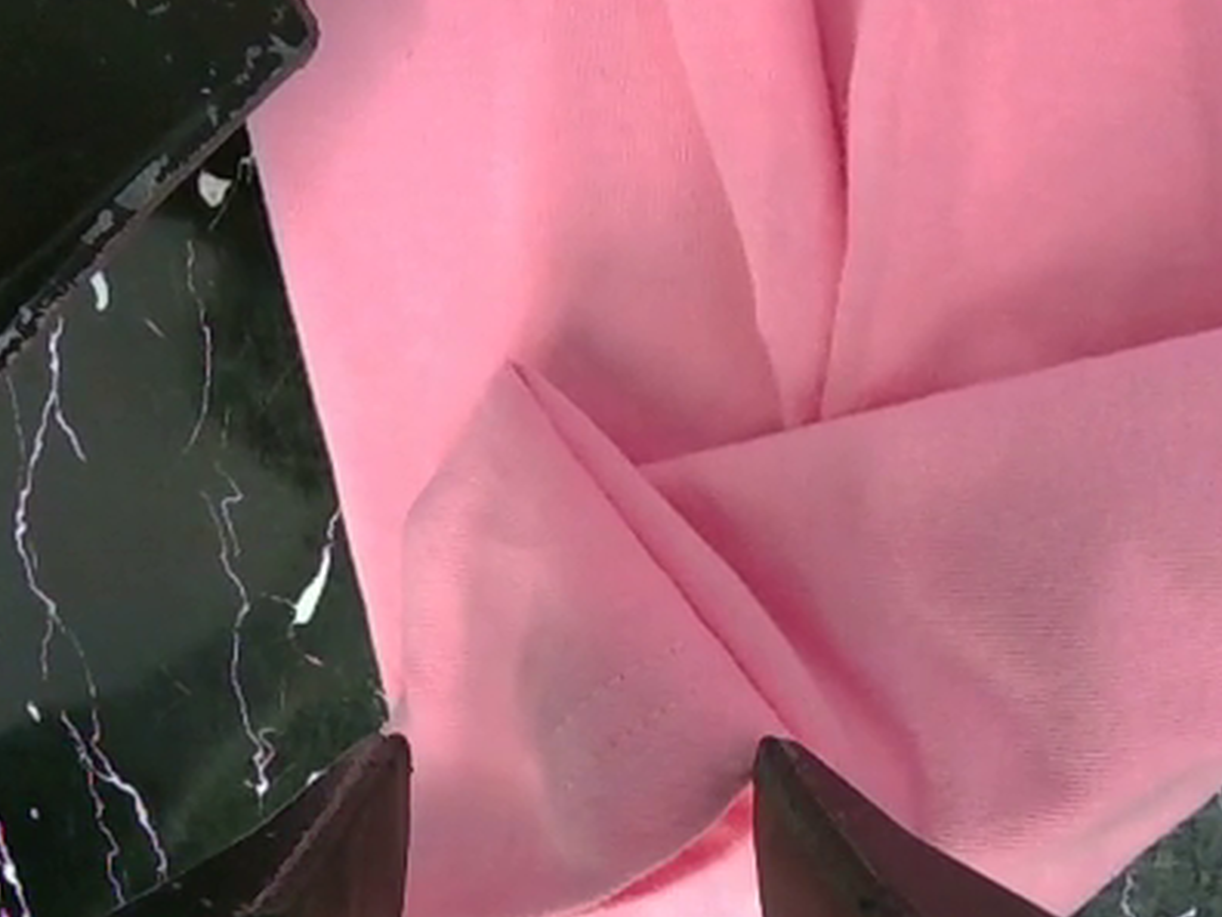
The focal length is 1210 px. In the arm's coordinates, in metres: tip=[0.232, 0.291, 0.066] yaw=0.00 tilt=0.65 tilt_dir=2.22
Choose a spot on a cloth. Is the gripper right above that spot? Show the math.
Cloth: pixel (939, 322)
Going straight down, the gripper lands at: (601, 745)
Gap right in the image: about 0.032 m
Gap up in the image: about 0.050 m
Image right, in the arm's axes = (cos(yaw), sin(yaw)) = (cos(0.00), sin(0.00)) = (1.000, 0.000)
Image up, in the arm's axes = (-sin(yaw), cos(yaw)) = (0.000, 1.000)
Move = gap right * image right + gap up * image up = 0.032 * (1.000, 0.000) + 0.050 * (0.000, 1.000) = (0.032, 0.050) m
Goal = tip + move = (0.232, 0.291) + (0.032, 0.050) = (0.264, 0.341) m
Distance to move = sqrt(0.032^2 + 0.050^2) = 0.059 m
Lined up (within 0.02 m)? 0.059 >= 0.02, so no
